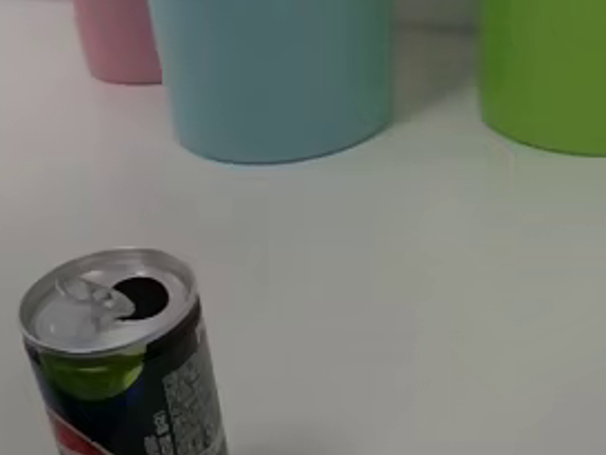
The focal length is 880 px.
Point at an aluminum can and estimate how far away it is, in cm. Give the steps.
Position in the image: (129, 420)
Edges: (53, 437), (218, 404)
Apparent span = sqrt((218 - 53)^2 + (437 - 404)^2) = 168 px
Physical span ≈ 5.0 cm
Distance from the camera = focal length * physical span / apparent span = 880 * 5.0 / 168 = 26.2 cm
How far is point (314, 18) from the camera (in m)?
0.487
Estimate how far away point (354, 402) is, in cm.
34.8
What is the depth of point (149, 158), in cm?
56.9
